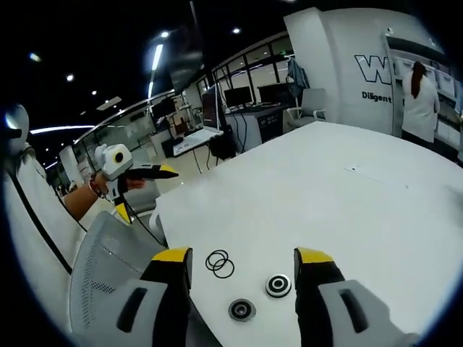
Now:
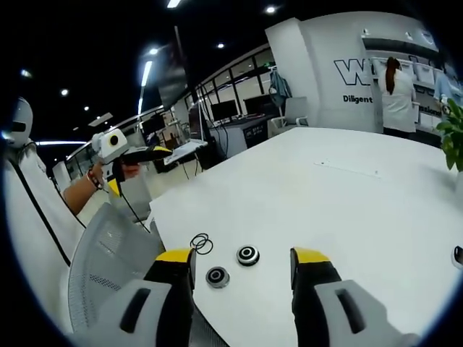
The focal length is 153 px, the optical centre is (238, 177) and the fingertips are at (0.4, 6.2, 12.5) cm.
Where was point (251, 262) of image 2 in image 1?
[282, 295]
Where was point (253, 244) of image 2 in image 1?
[285, 273]
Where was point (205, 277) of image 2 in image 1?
[227, 310]
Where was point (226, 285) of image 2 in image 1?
[252, 319]
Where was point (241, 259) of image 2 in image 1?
[270, 290]
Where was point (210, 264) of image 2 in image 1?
[232, 293]
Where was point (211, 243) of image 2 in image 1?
[232, 264]
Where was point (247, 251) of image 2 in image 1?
[279, 283]
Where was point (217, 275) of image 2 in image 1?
[242, 309]
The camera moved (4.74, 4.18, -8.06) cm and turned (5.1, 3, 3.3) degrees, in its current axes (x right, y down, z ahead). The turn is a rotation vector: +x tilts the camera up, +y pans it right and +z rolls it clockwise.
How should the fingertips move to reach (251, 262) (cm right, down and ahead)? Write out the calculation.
In image 1: (282, 295)
Lens distortion: too large to triangulate
Estimated depth ≈ 25.2 cm
Right of the camera ≈ 2.5 cm
Down from the camera ≈ 15.8 cm
Offset = (right, down, depth) - fingertips = (2.5, 15.8, 25.2) - (0.4, 6.2, 12.5) = (2.1, 9.6, 12.7) cm
If I closed now, would that point be between the fingertips? no
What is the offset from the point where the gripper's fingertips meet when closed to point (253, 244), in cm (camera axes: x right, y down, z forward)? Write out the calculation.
In image 1: (285, 273)
Lens distortion: too large to triangulate
Estimated depth ≈ 30.0 cm
Right of the camera ≈ 3.2 cm
Down from the camera ≈ 14.1 cm
Offset = (right, down, depth) - fingertips = (3.2, 14.1, 30.0) - (0.4, 6.2, 12.5) = (2.8, 7.9, 17.5) cm
If I closed now, would that point be between the fingertips? no
